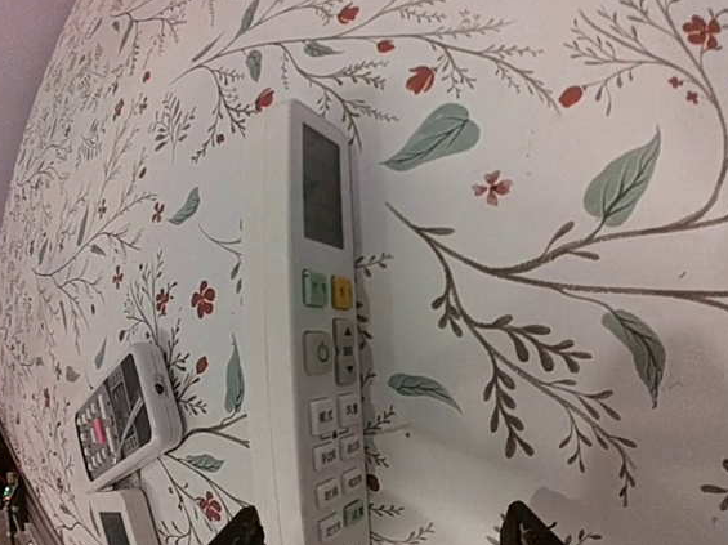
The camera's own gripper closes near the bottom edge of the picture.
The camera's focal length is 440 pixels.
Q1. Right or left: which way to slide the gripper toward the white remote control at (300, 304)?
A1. Left.

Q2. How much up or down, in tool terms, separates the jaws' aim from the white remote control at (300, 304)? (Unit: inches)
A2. Up 1.4 inches.

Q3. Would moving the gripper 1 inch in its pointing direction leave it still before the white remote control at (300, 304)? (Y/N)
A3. Y.

